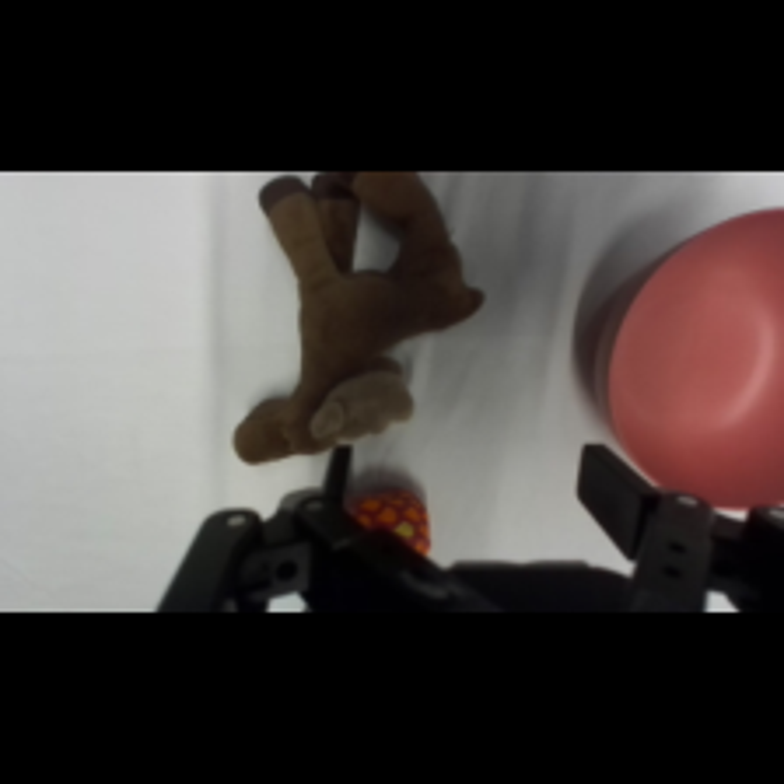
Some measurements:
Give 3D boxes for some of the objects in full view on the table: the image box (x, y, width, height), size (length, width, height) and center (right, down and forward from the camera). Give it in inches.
brown moose plush toy: [234, 172, 249, 294]; [7.2, 5.3, 2.4]; [-0.8, -1.5, 10.6] in

